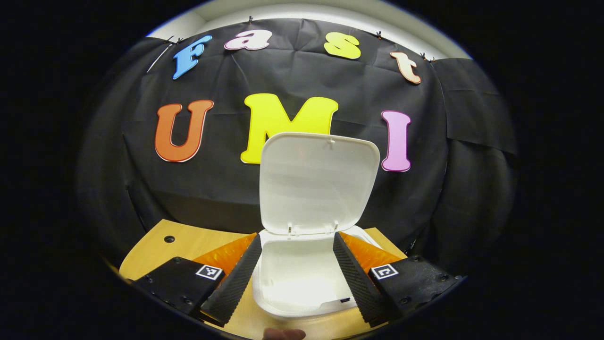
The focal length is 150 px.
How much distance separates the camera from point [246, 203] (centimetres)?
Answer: ~53.7 cm.
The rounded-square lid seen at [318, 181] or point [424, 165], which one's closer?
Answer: The rounded-square lid seen at [318, 181].
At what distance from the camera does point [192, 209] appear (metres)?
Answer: ~0.499 m.
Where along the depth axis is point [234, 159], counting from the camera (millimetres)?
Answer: ~498 mm.
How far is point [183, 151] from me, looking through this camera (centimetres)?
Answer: ~44.5 cm.
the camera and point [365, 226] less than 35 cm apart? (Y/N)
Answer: N.
